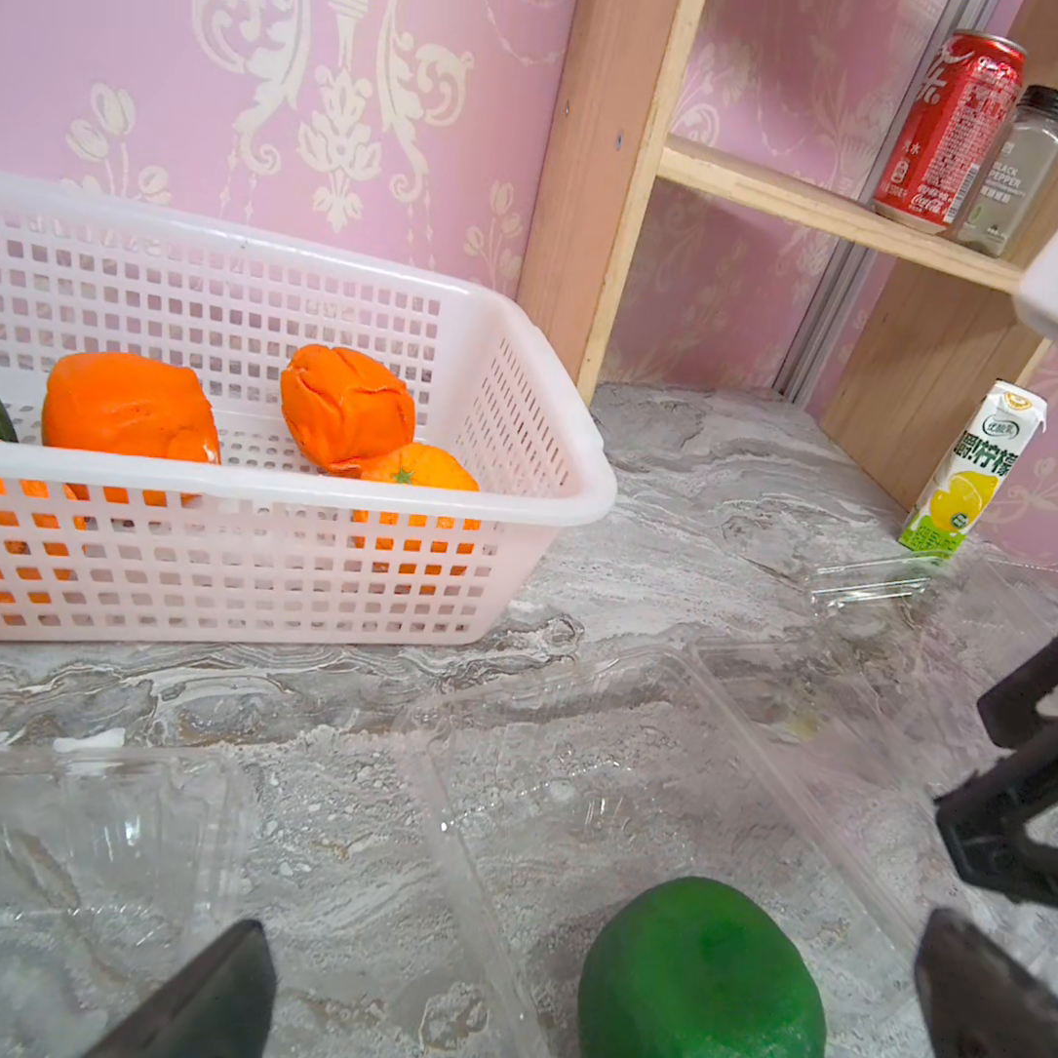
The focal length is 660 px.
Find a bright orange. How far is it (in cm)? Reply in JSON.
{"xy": [348, 409], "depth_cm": 36.8}
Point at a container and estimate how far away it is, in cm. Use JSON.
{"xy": [972, 84], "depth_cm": 47.0}
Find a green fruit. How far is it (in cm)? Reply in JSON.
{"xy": [699, 999], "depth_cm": 17.7}
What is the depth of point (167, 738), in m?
0.250
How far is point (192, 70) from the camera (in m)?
0.403
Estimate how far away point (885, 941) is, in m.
0.278
